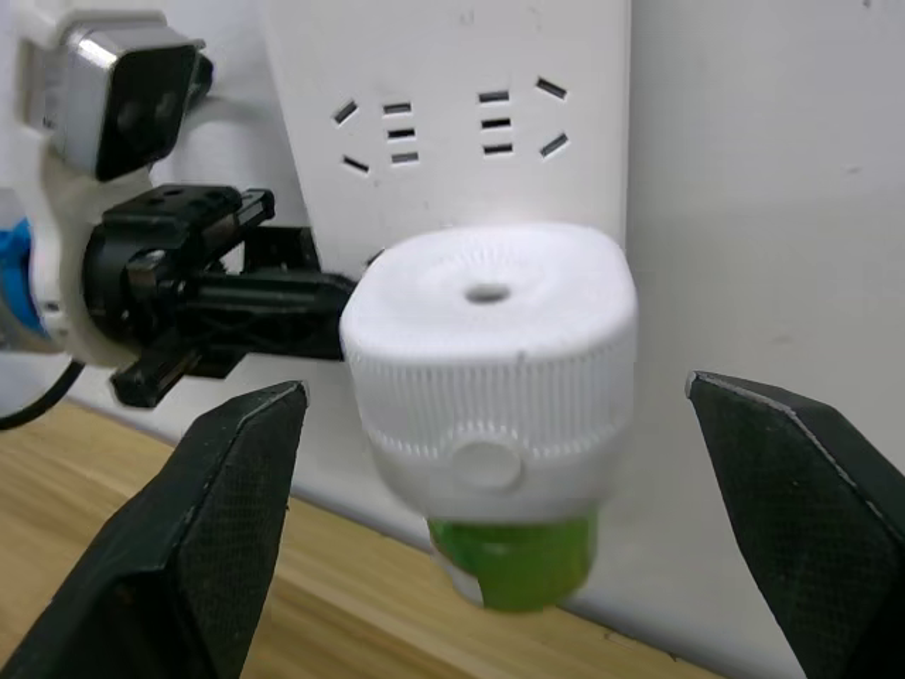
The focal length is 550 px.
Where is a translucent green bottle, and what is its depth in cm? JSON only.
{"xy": [485, 573], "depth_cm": 12.7}
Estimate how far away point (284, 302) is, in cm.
16.0
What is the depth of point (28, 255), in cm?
17.5
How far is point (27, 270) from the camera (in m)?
0.18
